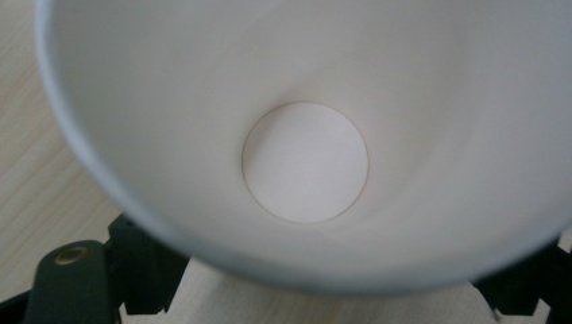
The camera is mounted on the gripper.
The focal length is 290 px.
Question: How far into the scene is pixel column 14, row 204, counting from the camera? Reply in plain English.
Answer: 145 mm or so.

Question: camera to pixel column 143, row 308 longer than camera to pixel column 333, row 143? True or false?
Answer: False.

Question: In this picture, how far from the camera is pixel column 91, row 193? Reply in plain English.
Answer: It's about 146 mm away.

